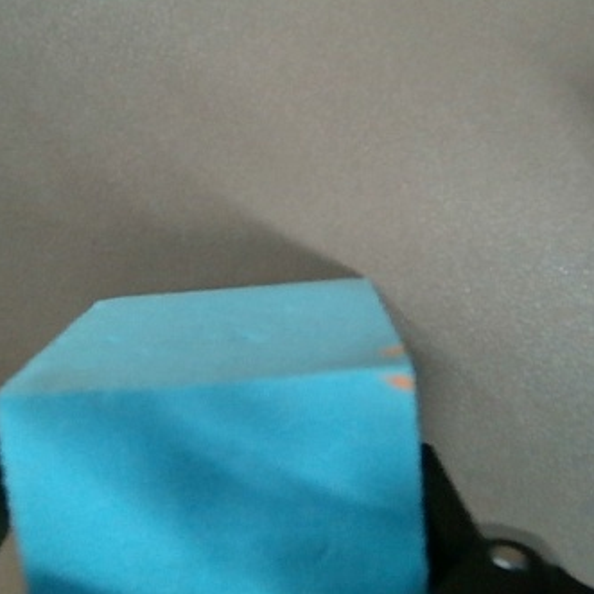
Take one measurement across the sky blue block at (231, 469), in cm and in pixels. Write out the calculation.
Physical size ≈ 5.8 cm
Edges: (7, 488), (419, 454)
Size in pixels = √((419 − 7)² + (488 − 454)²) = 413 px
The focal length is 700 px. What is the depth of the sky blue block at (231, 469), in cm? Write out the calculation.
Depth = focal length × physical size ÷ size in pixels = 700 × 5.8 ÷ 413 = 9.8 cm
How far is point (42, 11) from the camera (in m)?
0.15
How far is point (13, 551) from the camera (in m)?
0.17
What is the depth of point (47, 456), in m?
0.10
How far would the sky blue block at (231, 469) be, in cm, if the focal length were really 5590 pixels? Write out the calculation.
Depth = focal length × physical size ÷ size in pixels = 5590 × 5.8 ÷ 413 = 78.5 cm
